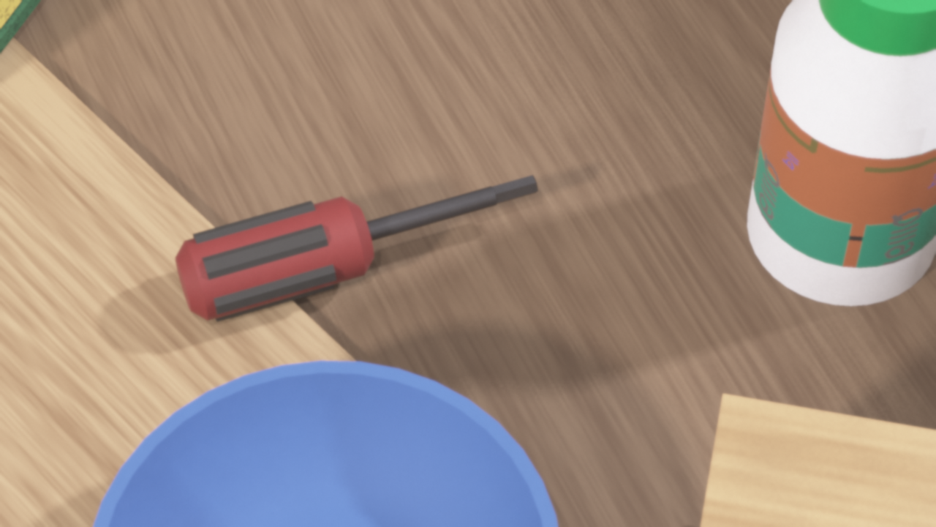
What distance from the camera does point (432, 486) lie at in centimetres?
47.3

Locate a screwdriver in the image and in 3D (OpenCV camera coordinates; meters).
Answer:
(304, 249), at (-0.036, -0.003, 0.498)

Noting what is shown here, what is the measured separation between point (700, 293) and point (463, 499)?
82 mm

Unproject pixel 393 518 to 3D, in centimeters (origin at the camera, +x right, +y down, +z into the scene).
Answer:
(-1.6, 5.3, 47.5)

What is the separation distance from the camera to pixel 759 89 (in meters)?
0.55

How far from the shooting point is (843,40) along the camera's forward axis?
1.495ft

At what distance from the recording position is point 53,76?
549 millimetres

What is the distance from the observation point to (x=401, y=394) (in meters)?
0.47

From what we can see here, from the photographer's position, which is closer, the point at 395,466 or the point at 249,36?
the point at 395,466

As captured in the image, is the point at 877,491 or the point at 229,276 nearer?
the point at 877,491

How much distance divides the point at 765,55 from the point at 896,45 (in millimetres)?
106

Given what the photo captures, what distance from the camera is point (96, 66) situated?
554mm

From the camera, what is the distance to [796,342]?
0.51 m

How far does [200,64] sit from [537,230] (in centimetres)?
9.5

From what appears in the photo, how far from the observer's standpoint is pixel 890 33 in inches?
17.60

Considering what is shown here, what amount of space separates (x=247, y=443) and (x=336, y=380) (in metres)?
0.02

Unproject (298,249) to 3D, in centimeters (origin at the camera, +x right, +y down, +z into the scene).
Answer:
(-3.7, -0.3, 49.7)

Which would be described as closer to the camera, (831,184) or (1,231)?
(831,184)
